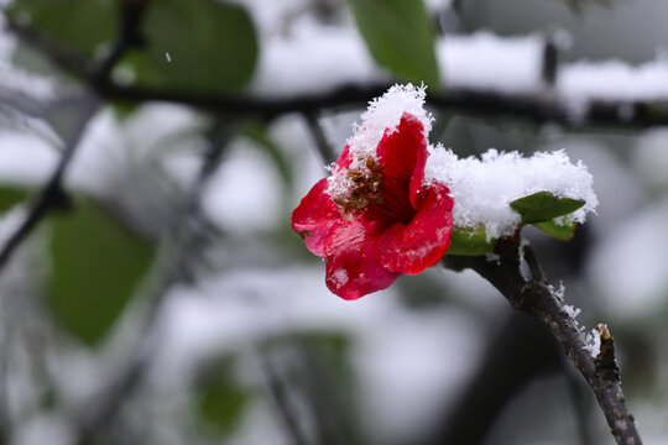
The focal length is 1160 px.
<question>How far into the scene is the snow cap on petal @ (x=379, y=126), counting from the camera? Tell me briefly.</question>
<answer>Somewhere near 8.6 in.</answer>
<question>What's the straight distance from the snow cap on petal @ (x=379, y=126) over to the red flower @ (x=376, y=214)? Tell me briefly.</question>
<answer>~0.8 in</answer>
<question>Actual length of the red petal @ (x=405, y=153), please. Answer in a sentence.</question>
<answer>I'd say 0.7 in.</answer>
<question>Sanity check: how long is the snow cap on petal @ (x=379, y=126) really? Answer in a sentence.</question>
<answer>It comes to about 1.0 in.</answer>
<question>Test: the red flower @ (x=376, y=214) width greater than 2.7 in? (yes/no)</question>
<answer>no</answer>
